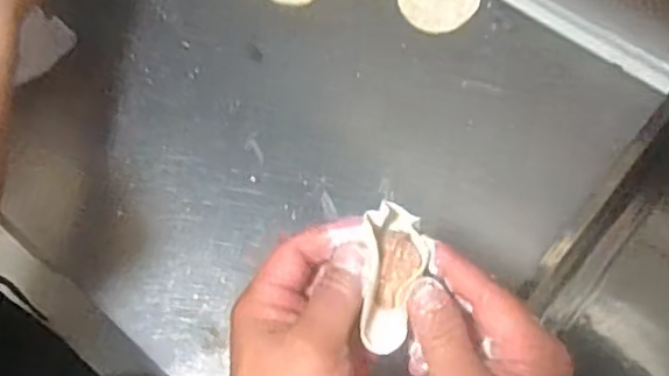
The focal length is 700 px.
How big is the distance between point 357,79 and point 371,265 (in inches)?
13.11

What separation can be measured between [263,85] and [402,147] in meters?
0.145

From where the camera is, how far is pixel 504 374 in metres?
0.357

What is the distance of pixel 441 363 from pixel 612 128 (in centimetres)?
36.9

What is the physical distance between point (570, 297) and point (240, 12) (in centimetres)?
40.8

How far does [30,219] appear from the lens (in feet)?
2.400

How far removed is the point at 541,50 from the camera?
0.671m

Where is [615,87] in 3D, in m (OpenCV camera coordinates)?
(0.261, -0.094, 0.652)

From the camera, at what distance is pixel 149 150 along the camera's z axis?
629 mm

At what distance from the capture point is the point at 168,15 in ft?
2.290

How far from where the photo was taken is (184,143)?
2.084 ft

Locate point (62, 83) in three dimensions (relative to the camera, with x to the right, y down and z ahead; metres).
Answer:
(-0.281, -0.109, 0.703)

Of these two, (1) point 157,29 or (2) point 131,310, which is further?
(1) point 157,29

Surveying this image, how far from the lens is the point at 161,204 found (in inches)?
24.12

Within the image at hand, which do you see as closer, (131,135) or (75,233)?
(131,135)

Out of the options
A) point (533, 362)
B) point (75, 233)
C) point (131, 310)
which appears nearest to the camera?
point (533, 362)

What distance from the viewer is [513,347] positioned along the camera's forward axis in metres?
0.363

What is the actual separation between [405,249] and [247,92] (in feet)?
1.086

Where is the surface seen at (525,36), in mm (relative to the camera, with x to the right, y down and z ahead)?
(185, -149, 678)

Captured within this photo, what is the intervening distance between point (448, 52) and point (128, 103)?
0.312 m

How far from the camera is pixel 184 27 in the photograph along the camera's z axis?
690mm

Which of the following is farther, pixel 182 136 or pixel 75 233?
pixel 75 233

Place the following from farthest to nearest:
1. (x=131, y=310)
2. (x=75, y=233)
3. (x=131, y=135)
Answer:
(x=75, y=233), (x=131, y=135), (x=131, y=310)
